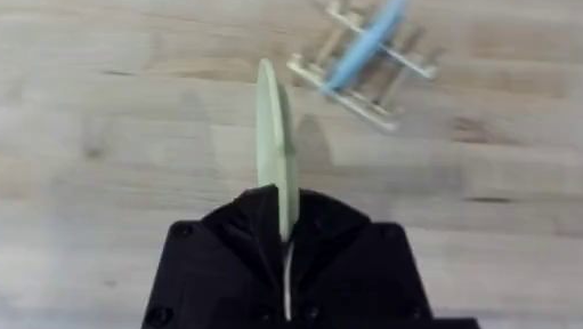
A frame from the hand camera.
<question>Find which of the pale blue plate at (370, 38) and the surface at (213, 168) lies farther from the camera.</question>
<answer>surface at (213, 168)</answer>
<question>How far is the surface at (139, 294) from me, looking through this camera in meters?</question>
<answer>0.410</answer>
<question>Between the pale blue plate at (370, 38) and the surface at (227, 150), what's the distance in meters?</question>
<answer>0.182</answer>
<question>how far is it the surface at (298, 72) to the surface at (565, 29)
(Unit: meters)</question>
<answer>0.287</answer>
<question>How much distance separates the camera from the surface at (298, 72) in meters?</question>
<answer>0.419</answer>
